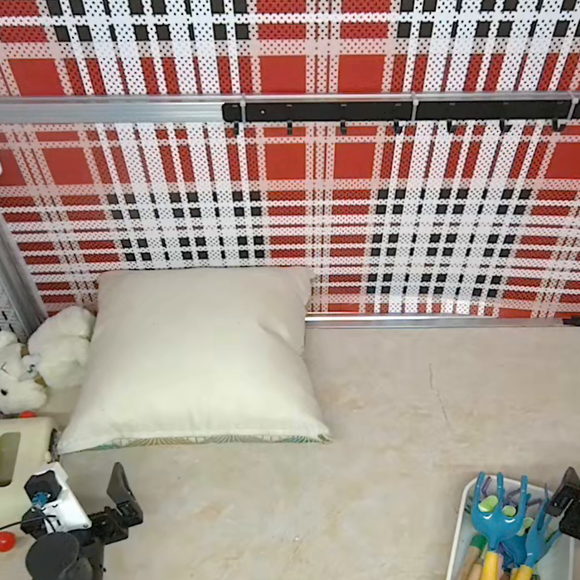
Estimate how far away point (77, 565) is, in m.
0.659
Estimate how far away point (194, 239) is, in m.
1.145
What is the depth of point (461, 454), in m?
1.045
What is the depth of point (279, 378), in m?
1.012
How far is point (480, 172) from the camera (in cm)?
103.5
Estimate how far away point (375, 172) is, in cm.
103.5
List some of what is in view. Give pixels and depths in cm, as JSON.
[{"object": "cream pillow", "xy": [172, 358], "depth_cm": 102.5}, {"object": "white plush toy", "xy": [20, 375], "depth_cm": 105.0}]
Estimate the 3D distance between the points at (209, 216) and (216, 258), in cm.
10.1
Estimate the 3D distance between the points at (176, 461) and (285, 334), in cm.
28.9
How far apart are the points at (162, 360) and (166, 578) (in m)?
0.356
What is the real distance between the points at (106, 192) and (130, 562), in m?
0.624
